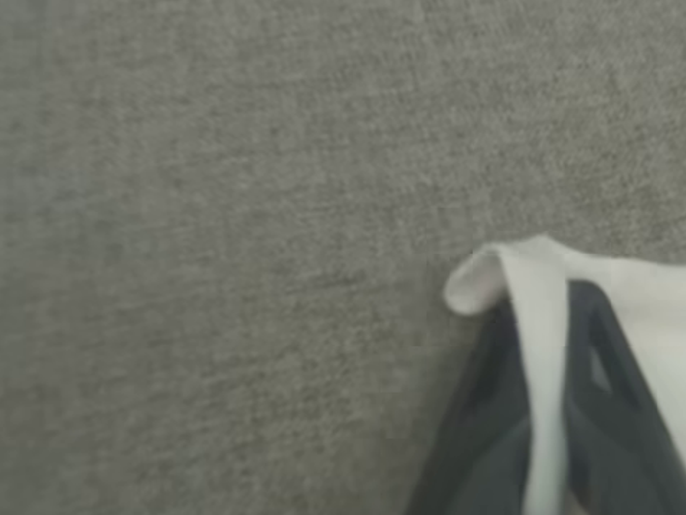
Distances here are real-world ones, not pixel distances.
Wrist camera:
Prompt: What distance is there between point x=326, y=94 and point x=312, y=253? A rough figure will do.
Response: About 30 mm.

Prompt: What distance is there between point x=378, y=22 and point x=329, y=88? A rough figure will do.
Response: About 19 mm.

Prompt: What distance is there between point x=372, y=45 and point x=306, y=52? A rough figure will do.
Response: About 11 mm.

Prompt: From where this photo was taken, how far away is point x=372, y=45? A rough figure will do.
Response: 125 mm, roughly.

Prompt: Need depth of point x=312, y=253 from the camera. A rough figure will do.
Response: Looks like 105 mm.

